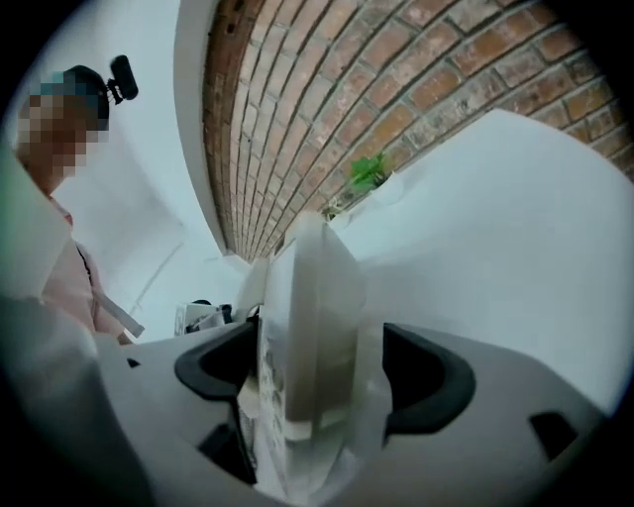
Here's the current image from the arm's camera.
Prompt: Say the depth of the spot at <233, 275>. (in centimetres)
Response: Its depth is about 204.4 centimetres.

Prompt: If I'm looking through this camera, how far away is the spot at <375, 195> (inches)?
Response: Around 9.5 inches.

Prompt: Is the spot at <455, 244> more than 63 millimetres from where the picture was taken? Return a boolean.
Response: true

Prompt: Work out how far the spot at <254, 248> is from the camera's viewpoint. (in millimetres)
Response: About 1338 millimetres from the camera.

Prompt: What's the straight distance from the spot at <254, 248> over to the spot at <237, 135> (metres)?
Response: Straight line: 1.035 metres.

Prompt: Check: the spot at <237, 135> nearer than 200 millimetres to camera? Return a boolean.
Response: false

